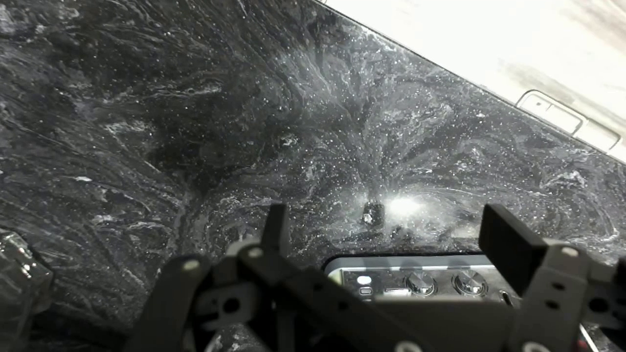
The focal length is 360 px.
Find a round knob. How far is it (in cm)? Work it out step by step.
Position in the image: (468, 281)
Edges: (453, 282), (486, 282)
Apparent size = 486 - 453 = 33 px
Real size: about 3.6 cm
Distance = focal length * real size / apparent size = 360 * 3.6 / 33 = 39.3 cm
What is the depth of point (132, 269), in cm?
47.2
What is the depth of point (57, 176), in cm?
40.4
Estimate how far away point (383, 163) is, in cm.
39.5
